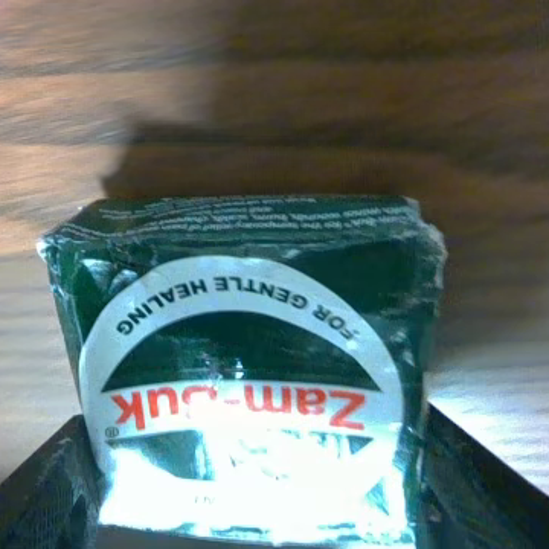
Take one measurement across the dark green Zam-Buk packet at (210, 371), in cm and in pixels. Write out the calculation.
Real span ≈ 5.6 cm
Endpoints: (73, 371), (421, 371)
Span in pixels = 421 - 73 = 348 px
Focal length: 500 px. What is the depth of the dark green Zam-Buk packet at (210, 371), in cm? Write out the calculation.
Distance from the camera = focal length * real span / span in pixels = 500 * 5.6 / 348 = 8.0 cm
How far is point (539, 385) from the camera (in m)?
0.097
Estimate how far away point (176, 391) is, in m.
0.079
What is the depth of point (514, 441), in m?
0.102
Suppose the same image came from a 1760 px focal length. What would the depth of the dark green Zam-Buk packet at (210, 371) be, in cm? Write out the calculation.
Distance from the camera = focal length * real span / span in pixels = 1760 * 5.6 / 348 = 28.3 cm
